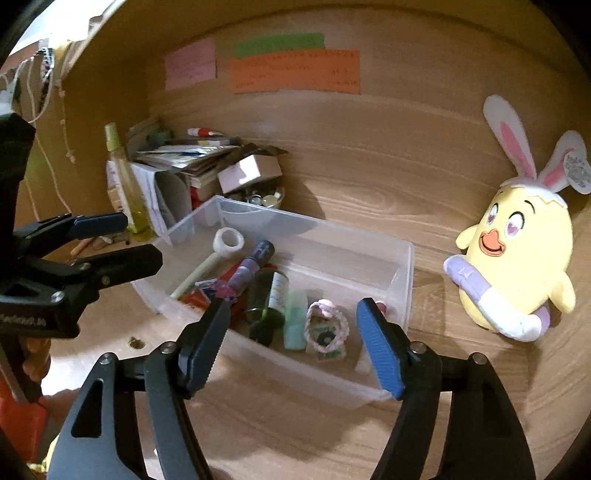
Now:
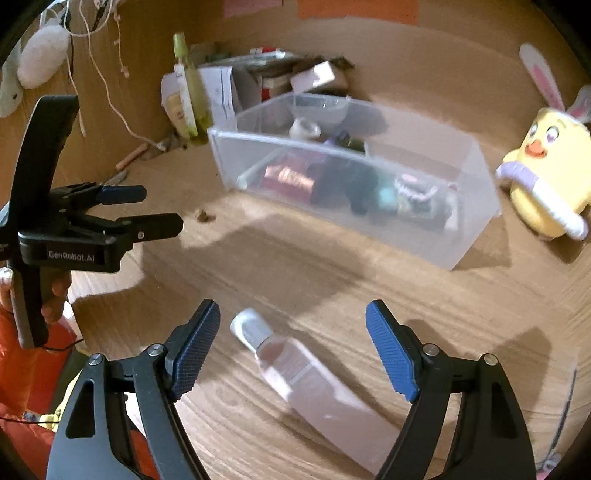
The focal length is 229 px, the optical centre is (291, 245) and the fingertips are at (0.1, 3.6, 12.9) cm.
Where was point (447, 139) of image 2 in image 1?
[378, 247]
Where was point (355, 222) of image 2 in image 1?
[263, 358]
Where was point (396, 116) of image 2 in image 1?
[321, 223]
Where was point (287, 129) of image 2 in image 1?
[212, 240]
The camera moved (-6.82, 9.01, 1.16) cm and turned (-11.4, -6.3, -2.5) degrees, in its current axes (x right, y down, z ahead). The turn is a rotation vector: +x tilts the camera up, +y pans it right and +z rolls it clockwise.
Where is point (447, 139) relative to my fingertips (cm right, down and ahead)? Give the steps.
Same point in image 1: (378, 247)
Lens distortion: too large to triangulate
Depth ~ 20.5 cm
Right of the camera ~ 18.8 cm
Down from the camera ~ -12.8 cm
From the fingertips = (right, down, depth) - fingertips = (18.8, -12.8, 20.5) - (0.1, 3.6, 12.9) = (18.7, -16.4, 7.6) cm
Between the fingers? no
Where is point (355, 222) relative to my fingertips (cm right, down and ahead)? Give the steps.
Same point in image 1: (263, 358)
Lens distortion: too large to triangulate
Depth ~ 19.1 cm
Right of the camera ~ 5.5 cm
Down from the camera ~ -2.0 cm
From the fingertips = (right, down, depth) - fingertips = (5.5, -2.0, 19.1) - (0.1, 3.6, 12.9) = (5.4, -5.6, 6.2) cm
Between the fingers? no
